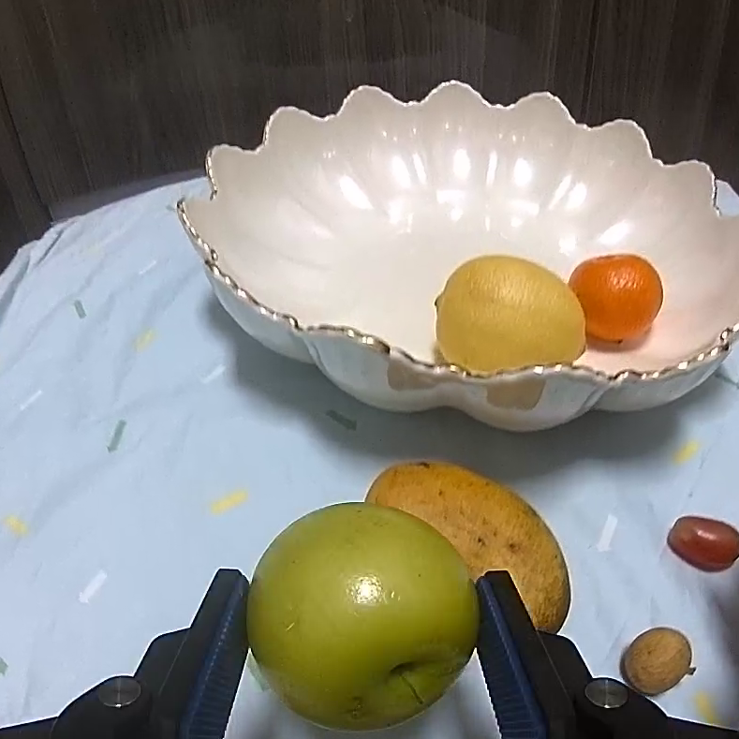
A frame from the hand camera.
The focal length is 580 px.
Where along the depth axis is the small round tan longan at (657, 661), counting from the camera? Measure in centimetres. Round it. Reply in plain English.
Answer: The small round tan longan at (657, 661) is at a depth of 15 cm.
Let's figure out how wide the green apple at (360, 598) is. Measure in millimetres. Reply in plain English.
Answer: Side to side, the width of the green apple at (360, 598) is about 43 mm.
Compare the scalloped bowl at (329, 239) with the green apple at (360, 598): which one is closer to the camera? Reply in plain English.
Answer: Weighing the scalloped bowl at (329, 239) against the green apple at (360, 598) for camera distance, the nearer is the green apple.
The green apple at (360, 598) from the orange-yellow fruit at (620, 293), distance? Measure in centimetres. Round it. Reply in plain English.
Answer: The green apple at (360, 598) and the orange-yellow fruit at (620, 293) sit about 20 cm from each other.
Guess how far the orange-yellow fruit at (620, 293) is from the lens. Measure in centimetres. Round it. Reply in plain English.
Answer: In this image, the depth of the orange-yellow fruit at (620, 293) is roughly 23 cm.
